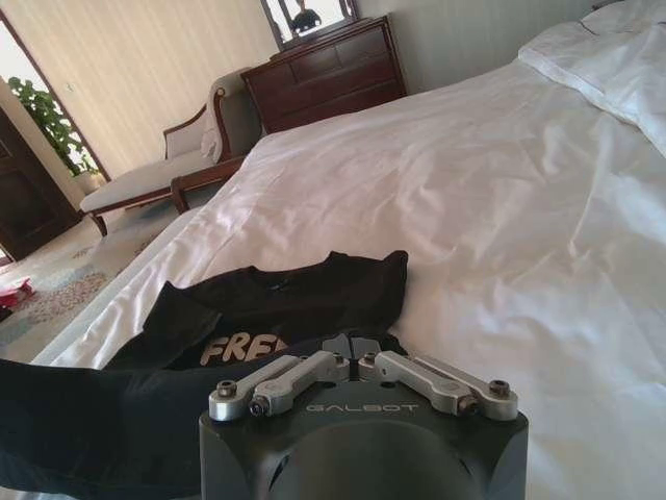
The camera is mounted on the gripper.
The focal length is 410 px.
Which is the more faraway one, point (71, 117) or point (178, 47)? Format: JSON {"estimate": "point (71, 117)"}
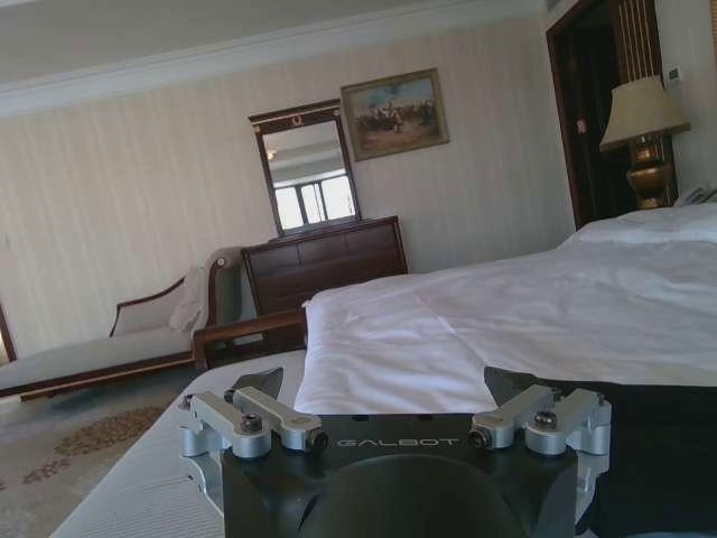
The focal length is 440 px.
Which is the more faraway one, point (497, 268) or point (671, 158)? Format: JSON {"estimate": "point (671, 158)"}
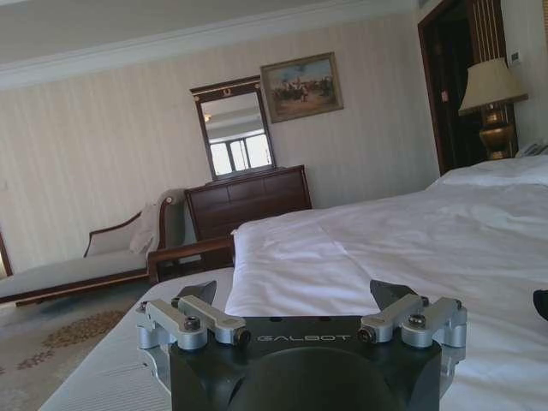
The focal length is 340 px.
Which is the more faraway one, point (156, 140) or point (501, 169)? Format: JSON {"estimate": "point (156, 140)"}
